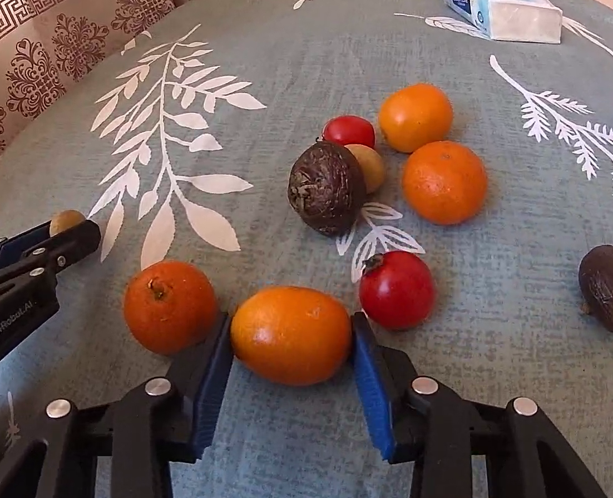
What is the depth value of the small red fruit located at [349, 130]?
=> around 0.167 m
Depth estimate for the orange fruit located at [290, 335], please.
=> around 0.101 m
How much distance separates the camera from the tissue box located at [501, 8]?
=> around 0.212 m
